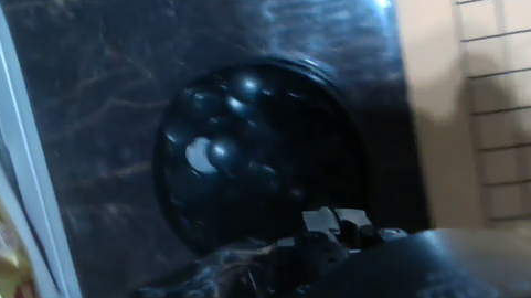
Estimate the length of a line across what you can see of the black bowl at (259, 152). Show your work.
True span ≈ 12.1 cm
Edges: (156, 187), (353, 118)
Span in the image = sqrt((353 - 156)^2 + (187 - 118)^2) = 209 px
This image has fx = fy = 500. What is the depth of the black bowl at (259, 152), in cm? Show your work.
Depth = focal length * true span / span in the image = 500 * 12.1 / 209 = 28.9 cm
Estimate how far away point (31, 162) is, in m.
0.367
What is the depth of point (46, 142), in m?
0.362
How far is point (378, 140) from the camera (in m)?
0.320
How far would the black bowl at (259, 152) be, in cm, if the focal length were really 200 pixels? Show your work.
Depth = focal length * true span / span in the image = 200 * 12.1 / 209 = 11.6 cm
